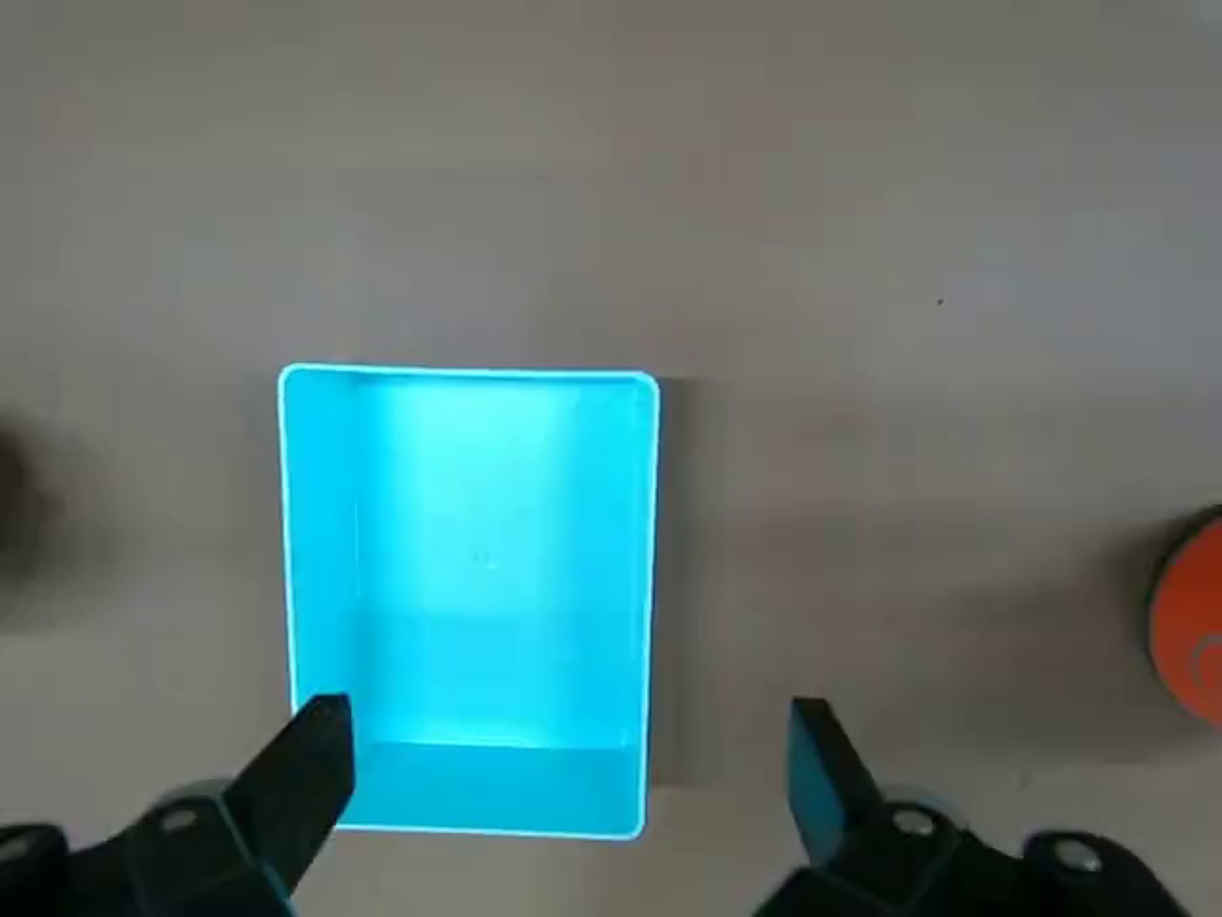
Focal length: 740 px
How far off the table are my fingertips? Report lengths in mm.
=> 421
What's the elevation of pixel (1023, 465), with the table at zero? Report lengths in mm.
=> 0
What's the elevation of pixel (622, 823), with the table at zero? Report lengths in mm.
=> 92
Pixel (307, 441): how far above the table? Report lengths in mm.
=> 74
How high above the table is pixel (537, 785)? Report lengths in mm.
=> 50
